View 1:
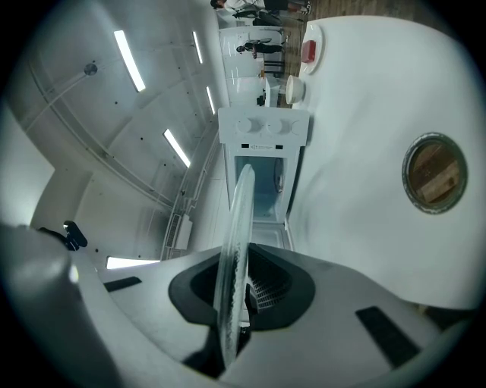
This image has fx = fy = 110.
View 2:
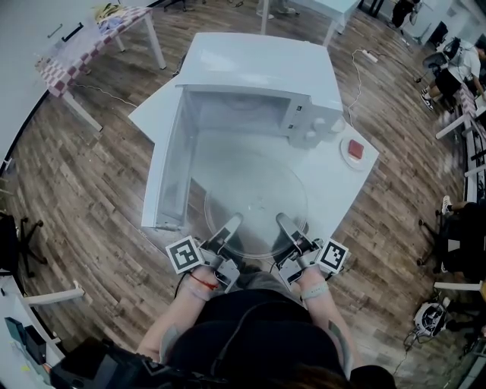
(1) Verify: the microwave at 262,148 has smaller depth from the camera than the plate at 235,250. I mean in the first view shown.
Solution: No
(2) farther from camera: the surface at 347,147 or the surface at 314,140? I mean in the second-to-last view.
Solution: The surface at 314,140
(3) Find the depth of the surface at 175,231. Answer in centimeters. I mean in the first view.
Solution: Approx. 269.8 centimetres
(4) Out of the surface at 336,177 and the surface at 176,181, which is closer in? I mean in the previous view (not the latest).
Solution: The surface at 336,177
